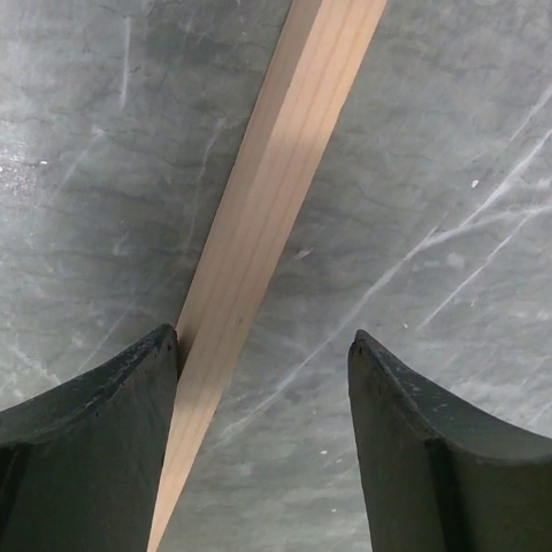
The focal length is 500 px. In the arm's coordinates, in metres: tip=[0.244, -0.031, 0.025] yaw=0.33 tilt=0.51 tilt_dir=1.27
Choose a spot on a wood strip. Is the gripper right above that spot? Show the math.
Wood strip: pixel (328, 28)
Going straight down, the gripper lands at: (249, 307)
Error right in the picture ≈ 0.016 m
Error up in the picture ≈ 0.083 m
Picture right, in the arm's axes = (cos(yaw), sin(yaw)) = (cos(0.33), sin(0.33)) = (0.946, 0.324)
Picture up, in the arm's axes = (-sin(yaw), cos(yaw)) = (-0.324, 0.946)
Move = error right · picture right + error up · picture up = 0.016 · (0.946, 0.324) + 0.083 · (-0.324, 0.946) = (-0.012, 0.084) m
New position = tip + move = (0.244, -0.031) + (-0.012, 0.084) = (0.232, 0.053) m
Distance to move = √((-0.012)² + 0.084²) = 0.085 m
Lined up (within 0.02 m)? 0.085 ≥ 0.02, so no
